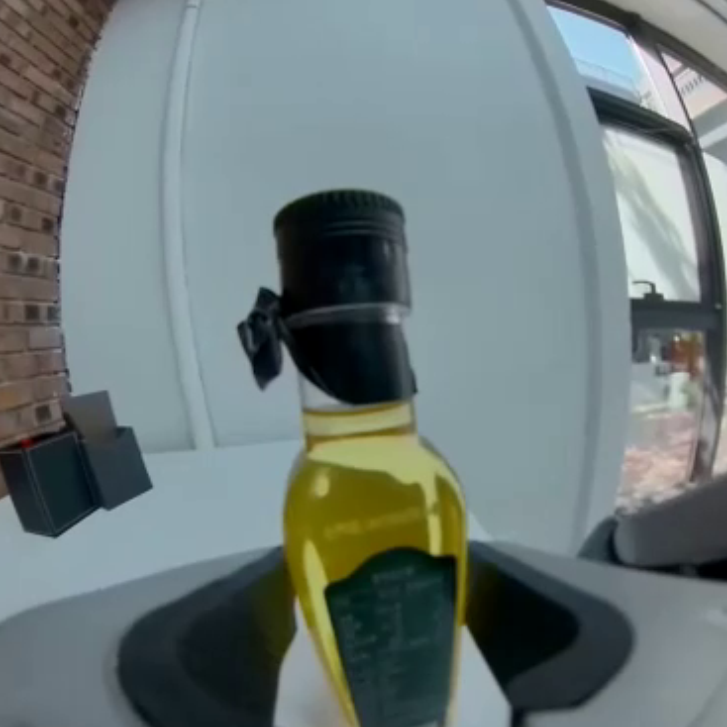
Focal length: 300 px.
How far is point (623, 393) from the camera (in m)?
0.53
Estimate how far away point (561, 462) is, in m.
0.60
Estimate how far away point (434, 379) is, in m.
0.57
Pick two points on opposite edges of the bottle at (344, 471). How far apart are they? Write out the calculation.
Actual size: about 4.9 cm
Edge pixels: (290, 483), (438, 453)
Size in pixels = sqrt((438 - 290)^2 + (483 - 453)^2) = 151 px
